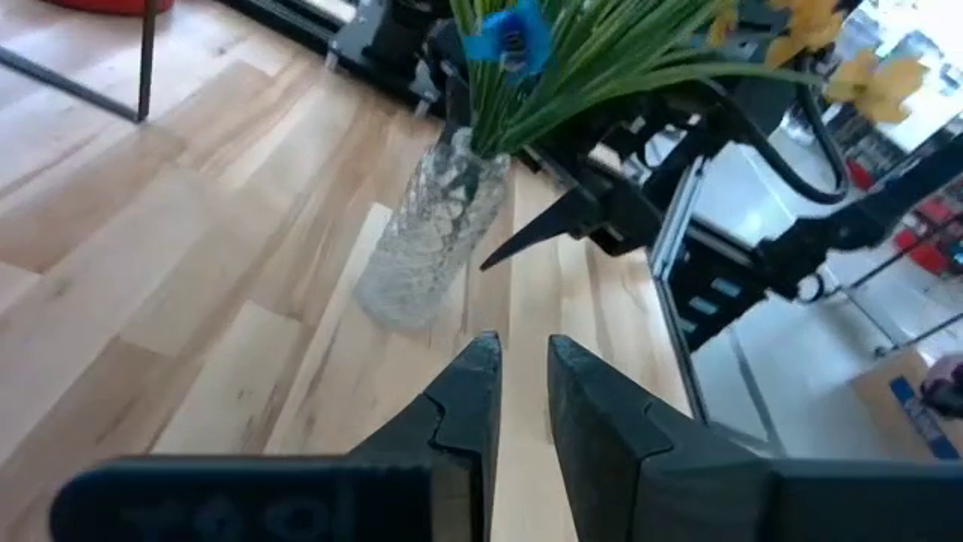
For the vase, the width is 50 millimeters.
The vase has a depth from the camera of 264 millimeters.
